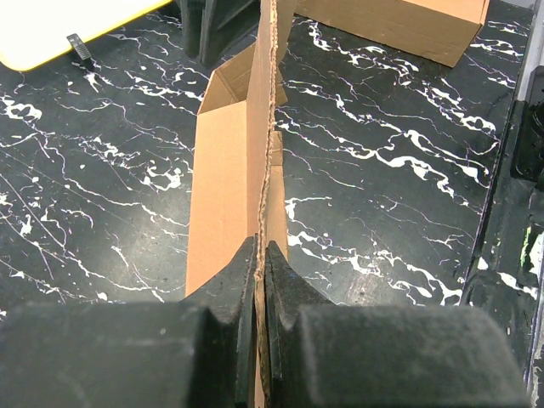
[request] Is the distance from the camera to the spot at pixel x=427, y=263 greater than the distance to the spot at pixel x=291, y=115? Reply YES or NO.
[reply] NO
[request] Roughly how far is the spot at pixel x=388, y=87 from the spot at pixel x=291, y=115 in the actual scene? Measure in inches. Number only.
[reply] 5.6
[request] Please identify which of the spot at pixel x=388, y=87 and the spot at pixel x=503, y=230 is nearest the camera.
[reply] spot at pixel x=503, y=230
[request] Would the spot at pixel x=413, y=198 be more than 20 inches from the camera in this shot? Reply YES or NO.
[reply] NO
